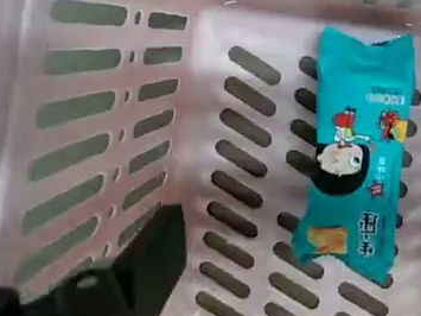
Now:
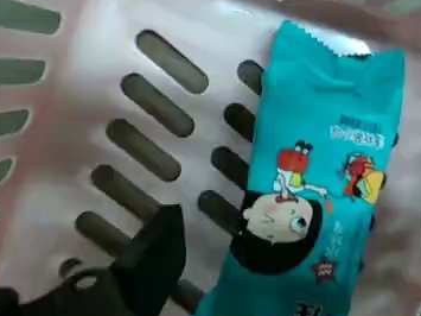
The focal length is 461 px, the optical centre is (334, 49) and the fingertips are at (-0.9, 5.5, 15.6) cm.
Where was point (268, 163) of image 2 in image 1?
[329, 124]
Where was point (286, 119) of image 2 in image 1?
[336, 93]
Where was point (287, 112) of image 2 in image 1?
[336, 88]
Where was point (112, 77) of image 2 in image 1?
[218, 82]
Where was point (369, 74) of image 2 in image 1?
[388, 55]
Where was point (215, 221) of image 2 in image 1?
[298, 170]
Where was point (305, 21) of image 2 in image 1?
[339, 23]
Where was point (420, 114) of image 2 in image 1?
out of view
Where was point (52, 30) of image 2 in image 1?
[179, 58]
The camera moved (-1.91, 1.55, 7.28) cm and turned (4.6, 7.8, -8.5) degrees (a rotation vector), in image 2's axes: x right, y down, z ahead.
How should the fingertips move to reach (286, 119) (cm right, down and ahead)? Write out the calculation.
In image 1: (336, 93)
Lens distortion: small
Without the rotation = (336, 93) rotated by (-4.6, -7.8, 8.5) degrees = (263, 126)
Shift in x = 263 − 286 = -23 px
Pixels from centre = 263 − 334 = -71 px
Depth = (focal length × move right − pixels from centre × move ahead) / shift = (461 × (-1.91) − (-71) × 7.28) / (-23) = (-880.51 − (-516.88)) / (-23) = -363.63 / (-23) = 15.8 cm
Right of the camera = (x − centre x) × depth / focal length = (286 − 334) × 15.8 / 461 = -1.6 cm
Down from the camera = (y − centre y) × depth / focal length = (119 − 49) × 15.8 / 461 = 2.4 cm
From the fingertips = (right, down, depth) − fingertips = (-1.6, 2.4, 15.8) − (-0.9, 5.5, 15.6) = (-0.7, -3.1, 0.2) cm
Between the fingers? no
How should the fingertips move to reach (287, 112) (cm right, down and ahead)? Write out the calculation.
In image 1: (336, 88)
Lens distortion: small
Without the rotation = (336, 88) rotated by (-4.6, -7.8, 8.5) degrees = (264, 121)
Shift in x = 264 − 287 = -23 px
Pixels from centre = 264 − 334 = -70 px
Depth = (focal length × move right − pixels from centre × move ahead) / shift = (461 × (-1.91) − (-70) × 7.28) / (-23) = (-880.51 − (-509.6)) / (-23) = -370.91 / (-23) = 16.1 cm
Right of the camera = (x − centre x) × depth / focal length = (287 − 334) × 16.1 / 461 = -1.6 cm
Down from the camera = (y − centre y) × depth / focal length = (112 − 49) × 16.1 / 461 = 2.2 cm
From the fingertips = (right, down, depth) − fingertips = (-1.6, 2.2, 16.1) − (-0.9, 5.5, 15.6) = (-0.7, -3.3, 0.5) cm
Between the fingers? no
